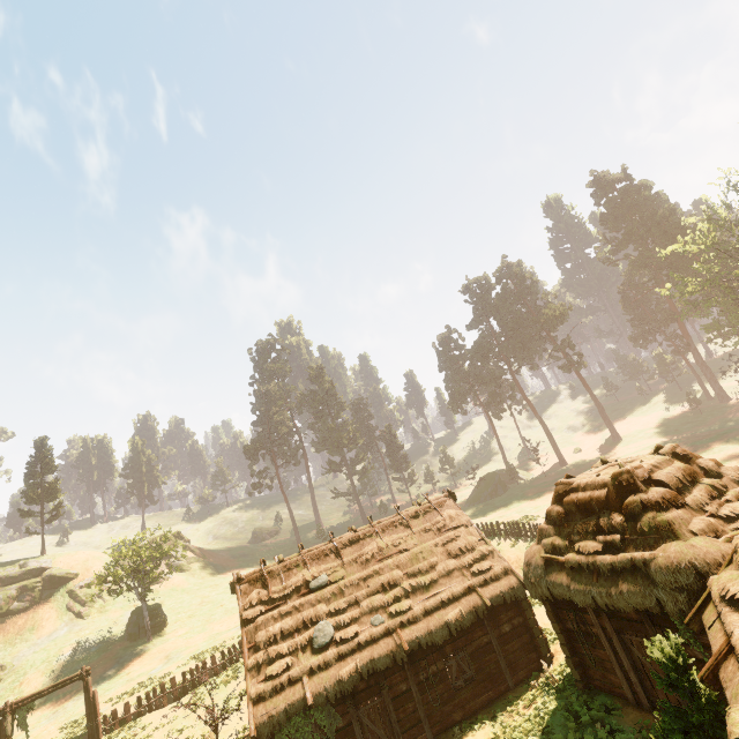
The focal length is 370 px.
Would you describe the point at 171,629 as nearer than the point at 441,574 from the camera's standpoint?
No

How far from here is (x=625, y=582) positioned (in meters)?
10.5

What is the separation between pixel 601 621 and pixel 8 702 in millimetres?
29848

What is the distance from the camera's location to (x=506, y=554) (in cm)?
2933

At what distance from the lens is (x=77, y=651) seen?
3584 cm

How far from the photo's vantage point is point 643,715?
35.9ft

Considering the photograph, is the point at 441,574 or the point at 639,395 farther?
the point at 639,395

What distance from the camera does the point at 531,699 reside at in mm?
13992

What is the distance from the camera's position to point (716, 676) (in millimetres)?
6906

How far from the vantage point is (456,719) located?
48.9 feet

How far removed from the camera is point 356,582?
17.6 m

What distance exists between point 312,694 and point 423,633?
190 inches

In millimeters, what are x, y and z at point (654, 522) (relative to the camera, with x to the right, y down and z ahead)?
(8112, 4361, 10531)

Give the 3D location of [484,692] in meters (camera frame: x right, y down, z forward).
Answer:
(4.81, 13.51, 15.47)

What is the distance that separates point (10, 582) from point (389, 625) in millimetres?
52299

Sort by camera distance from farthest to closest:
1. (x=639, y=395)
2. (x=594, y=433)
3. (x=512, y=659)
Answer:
1. (x=639, y=395)
2. (x=594, y=433)
3. (x=512, y=659)

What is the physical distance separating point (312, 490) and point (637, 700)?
69969mm

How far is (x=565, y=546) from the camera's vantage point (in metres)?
12.9

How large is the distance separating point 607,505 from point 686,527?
85.5 inches

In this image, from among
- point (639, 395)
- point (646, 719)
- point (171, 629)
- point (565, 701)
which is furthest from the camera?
point (639, 395)

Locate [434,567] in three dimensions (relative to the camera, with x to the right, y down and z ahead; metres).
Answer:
(3.20, 9.71, 18.11)

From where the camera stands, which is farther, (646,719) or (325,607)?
(325,607)

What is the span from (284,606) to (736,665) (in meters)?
15.7
